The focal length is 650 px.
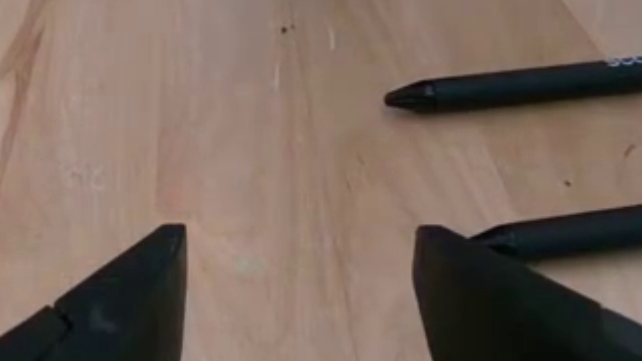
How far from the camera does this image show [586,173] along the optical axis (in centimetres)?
18.4

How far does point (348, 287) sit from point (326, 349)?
0.02 meters

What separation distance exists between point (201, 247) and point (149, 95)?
0.07 meters

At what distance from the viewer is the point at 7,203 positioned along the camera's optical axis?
0.18 meters

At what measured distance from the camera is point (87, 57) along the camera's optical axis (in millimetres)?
222

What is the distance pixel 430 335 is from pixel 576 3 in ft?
0.57

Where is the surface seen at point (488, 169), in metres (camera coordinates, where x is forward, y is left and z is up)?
(0.185, -0.045, 0.003)

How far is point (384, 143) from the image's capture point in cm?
19.2

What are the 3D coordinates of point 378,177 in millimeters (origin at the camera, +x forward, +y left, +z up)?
(183, -15, 1)

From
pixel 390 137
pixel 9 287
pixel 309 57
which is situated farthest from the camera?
pixel 309 57

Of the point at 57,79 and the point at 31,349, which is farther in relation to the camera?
the point at 57,79

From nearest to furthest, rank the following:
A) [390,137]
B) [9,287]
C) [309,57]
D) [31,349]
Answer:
[31,349] → [9,287] → [390,137] → [309,57]

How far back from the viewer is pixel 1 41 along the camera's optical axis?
0.752 feet

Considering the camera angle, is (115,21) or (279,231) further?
(115,21)

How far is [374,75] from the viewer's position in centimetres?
21.2

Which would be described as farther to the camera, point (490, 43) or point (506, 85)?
point (490, 43)

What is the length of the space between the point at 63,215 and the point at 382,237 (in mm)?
87

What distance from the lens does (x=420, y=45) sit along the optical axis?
0.730 feet

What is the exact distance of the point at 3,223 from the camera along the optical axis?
17.2 centimetres

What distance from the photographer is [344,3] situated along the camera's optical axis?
0.24 metres

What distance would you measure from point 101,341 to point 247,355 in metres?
0.09

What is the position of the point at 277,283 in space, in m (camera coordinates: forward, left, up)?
(0.159, 0.011, -0.025)
